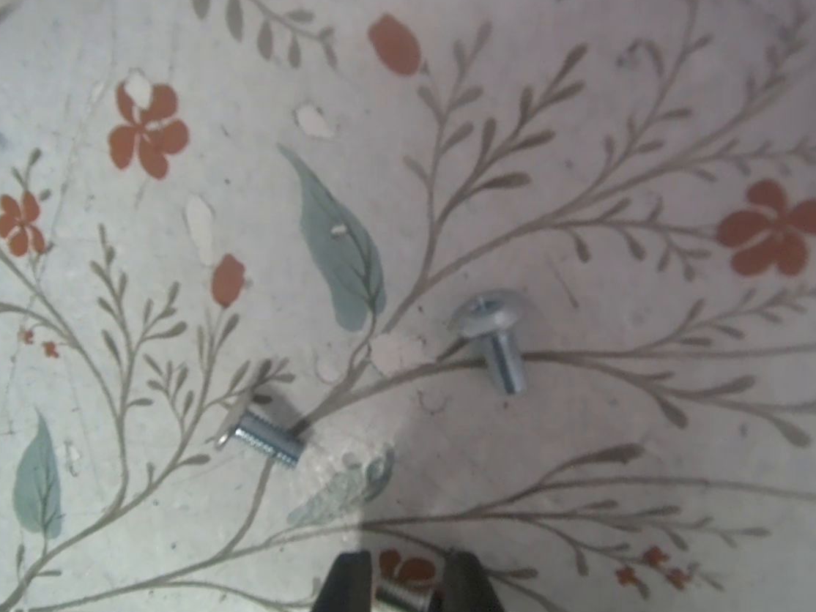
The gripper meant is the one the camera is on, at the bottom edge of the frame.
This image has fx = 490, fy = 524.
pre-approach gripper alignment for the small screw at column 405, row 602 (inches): 0.0 to the left; 0.4 down
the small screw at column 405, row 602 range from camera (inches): 4.1
